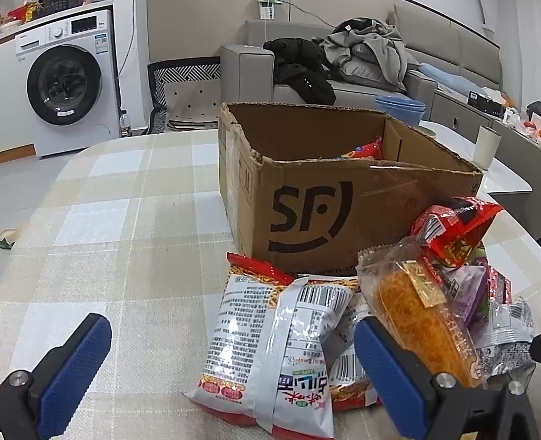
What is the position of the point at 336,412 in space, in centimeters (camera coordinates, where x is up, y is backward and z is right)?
(-14.7, -18.7, 5.6)

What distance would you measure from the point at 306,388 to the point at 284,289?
0.076m

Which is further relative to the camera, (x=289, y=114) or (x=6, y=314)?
(x=289, y=114)

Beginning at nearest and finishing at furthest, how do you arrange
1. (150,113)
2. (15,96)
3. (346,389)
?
(346,389)
(15,96)
(150,113)

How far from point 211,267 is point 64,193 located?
12.24 inches

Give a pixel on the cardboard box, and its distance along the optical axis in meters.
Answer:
[336,200], 0.229 meters

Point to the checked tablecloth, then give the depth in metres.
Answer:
(127, 228), 0.338 metres

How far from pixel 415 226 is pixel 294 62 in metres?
1.952

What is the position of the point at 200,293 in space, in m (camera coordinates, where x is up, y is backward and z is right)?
(-0.071, -0.271, -0.067)

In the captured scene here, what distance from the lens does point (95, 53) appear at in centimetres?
151.6

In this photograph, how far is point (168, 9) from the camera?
73.23 inches

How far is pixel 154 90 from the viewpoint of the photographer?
2.233 m

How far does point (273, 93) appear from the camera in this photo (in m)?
1.791

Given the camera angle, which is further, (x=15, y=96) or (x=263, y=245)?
(x=15, y=96)

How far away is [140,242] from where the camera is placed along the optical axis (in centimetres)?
31.9

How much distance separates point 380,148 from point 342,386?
323 millimetres

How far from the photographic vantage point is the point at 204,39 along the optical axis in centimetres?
209.2

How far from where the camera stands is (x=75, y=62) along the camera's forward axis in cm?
146.6

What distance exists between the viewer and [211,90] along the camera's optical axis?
2.342 m
